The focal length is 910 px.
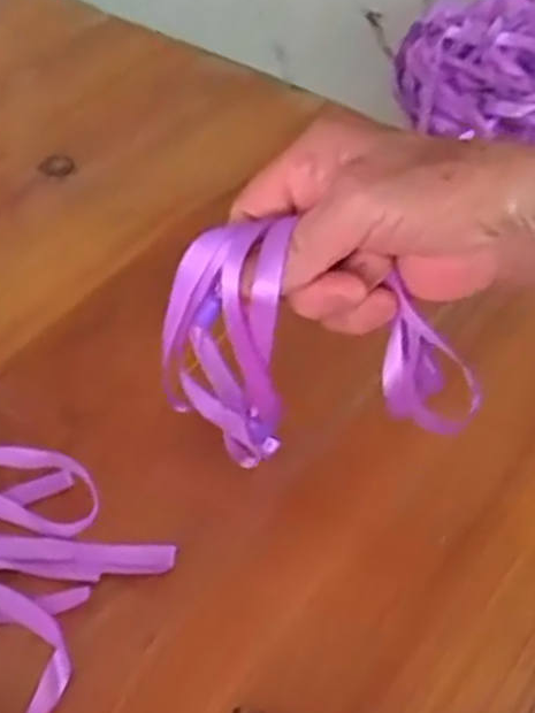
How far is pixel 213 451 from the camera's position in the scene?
1.413 feet

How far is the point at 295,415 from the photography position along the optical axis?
43.7 cm

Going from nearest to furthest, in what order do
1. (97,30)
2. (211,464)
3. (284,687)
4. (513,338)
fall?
(284,687), (211,464), (513,338), (97,30)

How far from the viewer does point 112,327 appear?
0.47 m

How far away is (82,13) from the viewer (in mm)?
695

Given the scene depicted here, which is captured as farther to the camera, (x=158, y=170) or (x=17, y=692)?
(x=158, y=170)

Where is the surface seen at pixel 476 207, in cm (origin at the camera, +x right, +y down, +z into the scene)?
(7.3, -5.2, 32.8)

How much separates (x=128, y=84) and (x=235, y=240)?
0.31 m

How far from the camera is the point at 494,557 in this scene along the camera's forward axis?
1.371 ft

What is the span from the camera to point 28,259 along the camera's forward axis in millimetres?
537

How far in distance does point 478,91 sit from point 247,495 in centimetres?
44.8

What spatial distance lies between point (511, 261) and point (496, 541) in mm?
143

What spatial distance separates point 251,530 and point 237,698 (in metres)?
0.08

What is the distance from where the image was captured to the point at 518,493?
439mm

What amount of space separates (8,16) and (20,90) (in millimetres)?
105

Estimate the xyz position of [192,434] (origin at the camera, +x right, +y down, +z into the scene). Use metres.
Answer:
(-0.036, 0.037, 0.431)

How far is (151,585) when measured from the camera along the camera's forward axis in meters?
0.38

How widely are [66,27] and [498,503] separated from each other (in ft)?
1.51

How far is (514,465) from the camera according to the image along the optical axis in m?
0.45

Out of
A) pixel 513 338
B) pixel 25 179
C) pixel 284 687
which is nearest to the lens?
pixel 284 687

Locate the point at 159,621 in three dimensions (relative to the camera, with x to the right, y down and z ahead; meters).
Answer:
(-0.045, 0.109, 0.368)

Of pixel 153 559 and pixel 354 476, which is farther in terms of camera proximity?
pixel 354 476

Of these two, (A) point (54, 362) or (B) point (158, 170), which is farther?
(B) point (158, 170)
